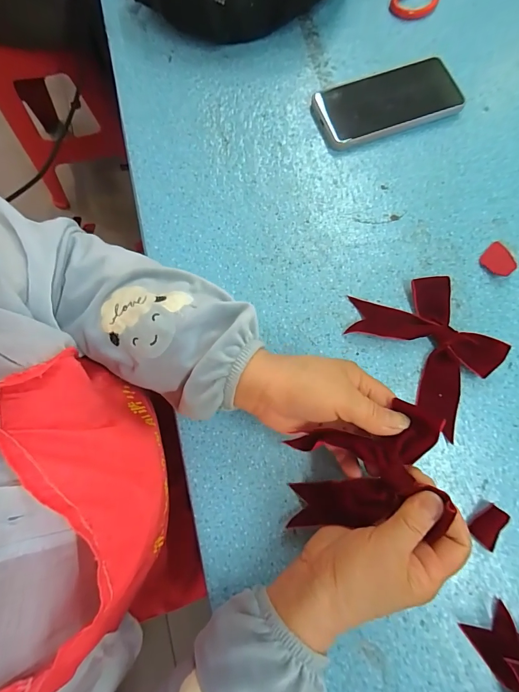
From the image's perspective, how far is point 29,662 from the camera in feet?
0.611

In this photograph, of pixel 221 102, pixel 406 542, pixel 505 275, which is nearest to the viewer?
pixel 406 542

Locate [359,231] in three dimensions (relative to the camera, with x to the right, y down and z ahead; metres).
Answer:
(0.106, -0.122, 0.371)

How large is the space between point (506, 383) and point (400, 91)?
339 millimetres

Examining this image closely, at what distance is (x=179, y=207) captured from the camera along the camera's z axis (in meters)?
0.380

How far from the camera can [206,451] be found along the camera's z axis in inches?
12.65

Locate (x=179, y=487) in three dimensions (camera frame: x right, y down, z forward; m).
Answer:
(-0.086, 0.152, 0.382)

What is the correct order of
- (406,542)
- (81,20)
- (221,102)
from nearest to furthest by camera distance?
(406,542) < (221,102) < (81,20)

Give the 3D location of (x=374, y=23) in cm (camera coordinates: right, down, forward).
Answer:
(14.3, -40.0, 43.2)

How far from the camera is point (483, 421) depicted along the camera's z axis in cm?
32.7

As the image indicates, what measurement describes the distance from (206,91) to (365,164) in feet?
0.675

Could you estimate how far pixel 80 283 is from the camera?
0.911 ft

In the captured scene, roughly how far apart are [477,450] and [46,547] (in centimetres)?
34.3

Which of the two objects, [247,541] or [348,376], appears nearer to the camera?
[348,376]

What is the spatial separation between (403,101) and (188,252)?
294 mm

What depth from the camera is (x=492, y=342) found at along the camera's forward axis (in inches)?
12.65

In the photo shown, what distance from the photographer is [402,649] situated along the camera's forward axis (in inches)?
11.20

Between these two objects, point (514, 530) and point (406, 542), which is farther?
point (514, 530)

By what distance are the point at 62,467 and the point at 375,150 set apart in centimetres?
42.5

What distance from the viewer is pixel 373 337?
0.344 meters

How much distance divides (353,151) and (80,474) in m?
0.406

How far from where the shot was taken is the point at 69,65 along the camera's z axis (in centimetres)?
76.8

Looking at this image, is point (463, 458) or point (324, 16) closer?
point (463, 458)
